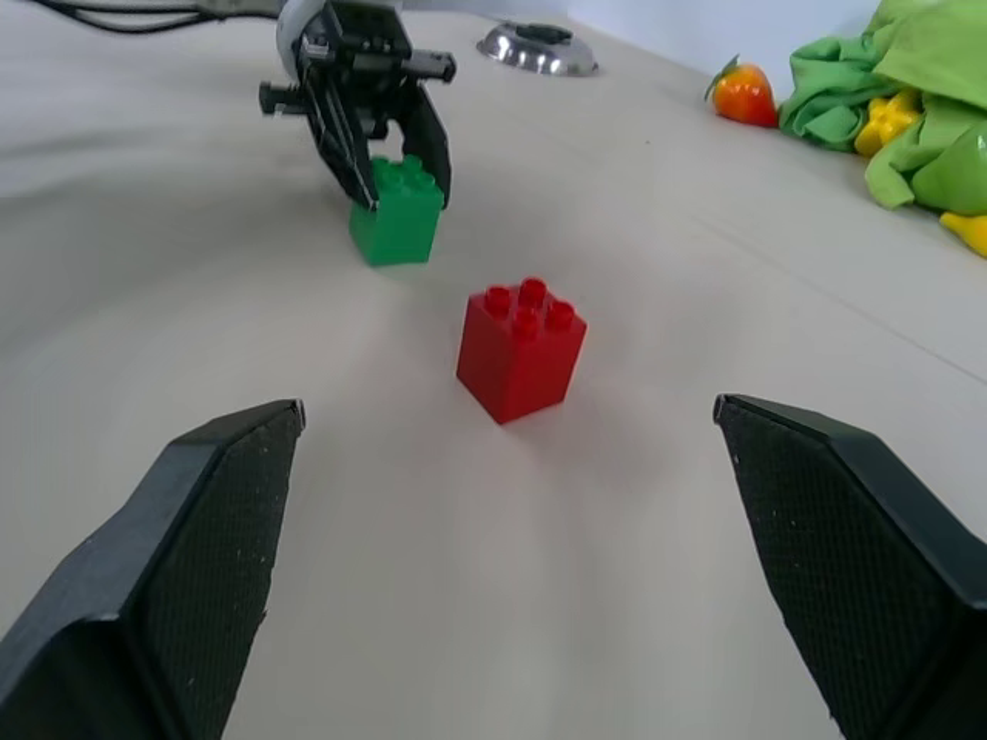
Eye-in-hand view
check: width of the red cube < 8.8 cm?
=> Yes
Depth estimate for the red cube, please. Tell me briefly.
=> Approximately 22.0 cm.
